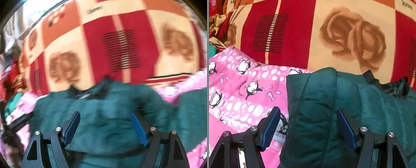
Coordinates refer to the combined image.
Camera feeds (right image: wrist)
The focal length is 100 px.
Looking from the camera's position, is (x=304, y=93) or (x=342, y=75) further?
(x=342, y=75)

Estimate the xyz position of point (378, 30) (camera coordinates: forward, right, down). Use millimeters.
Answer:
(220, 192, -155)

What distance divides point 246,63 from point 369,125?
1.153 ft

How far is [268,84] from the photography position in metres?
0.228

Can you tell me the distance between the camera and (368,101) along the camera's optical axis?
0.537 ft

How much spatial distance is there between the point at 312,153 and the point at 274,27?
33.9 cm

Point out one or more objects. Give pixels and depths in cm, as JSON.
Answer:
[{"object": "dark green quilted jacket", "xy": [348, 94], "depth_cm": 17.3}, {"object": "pink penguin blanket", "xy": [227, 95], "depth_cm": 18.9}]

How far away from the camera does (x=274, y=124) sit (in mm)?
95

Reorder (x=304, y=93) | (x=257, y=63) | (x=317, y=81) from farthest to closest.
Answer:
(x=257, y=63) > (x=317, y=81) > (x=304, y=93)

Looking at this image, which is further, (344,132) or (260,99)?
(260,99)

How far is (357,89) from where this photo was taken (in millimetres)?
185

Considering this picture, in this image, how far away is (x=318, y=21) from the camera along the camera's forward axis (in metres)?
0.248

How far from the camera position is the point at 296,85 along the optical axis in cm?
17.7

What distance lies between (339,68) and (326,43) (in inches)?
3.04

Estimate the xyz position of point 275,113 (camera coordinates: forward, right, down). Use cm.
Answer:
(10.0, -4.0, 3.1)

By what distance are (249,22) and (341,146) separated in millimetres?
444

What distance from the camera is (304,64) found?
0.929 ft

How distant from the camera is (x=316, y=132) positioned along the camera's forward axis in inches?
4.83
